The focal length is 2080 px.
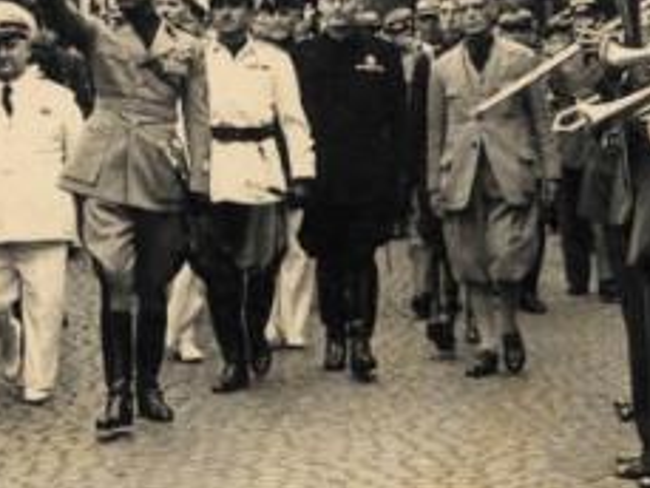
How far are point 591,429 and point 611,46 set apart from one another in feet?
7.78

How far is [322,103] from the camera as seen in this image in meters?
12.6

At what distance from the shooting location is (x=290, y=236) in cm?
1363

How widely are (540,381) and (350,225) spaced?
159cm

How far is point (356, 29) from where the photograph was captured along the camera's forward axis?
1266 cm

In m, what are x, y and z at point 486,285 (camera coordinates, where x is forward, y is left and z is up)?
(11.97, -0.93, -0.24)

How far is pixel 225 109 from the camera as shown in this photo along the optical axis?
454 inches

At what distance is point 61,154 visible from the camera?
11.4 m

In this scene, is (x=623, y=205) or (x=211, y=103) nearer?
(x=623, y=205)

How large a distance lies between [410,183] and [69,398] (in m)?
3.07

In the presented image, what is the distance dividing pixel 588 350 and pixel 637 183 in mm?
4083

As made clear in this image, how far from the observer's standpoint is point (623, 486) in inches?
347

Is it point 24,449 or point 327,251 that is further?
point 327,251

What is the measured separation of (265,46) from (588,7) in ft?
8.75

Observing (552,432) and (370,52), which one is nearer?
(552,432)

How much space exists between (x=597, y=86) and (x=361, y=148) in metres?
2.12

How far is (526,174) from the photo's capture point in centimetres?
1196

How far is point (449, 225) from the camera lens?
478 inches

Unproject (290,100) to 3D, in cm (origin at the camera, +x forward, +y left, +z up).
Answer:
(1191, 19, 82)

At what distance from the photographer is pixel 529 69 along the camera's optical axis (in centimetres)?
1228

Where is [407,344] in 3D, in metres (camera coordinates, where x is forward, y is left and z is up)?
(13.30, -0.53, -0.64)
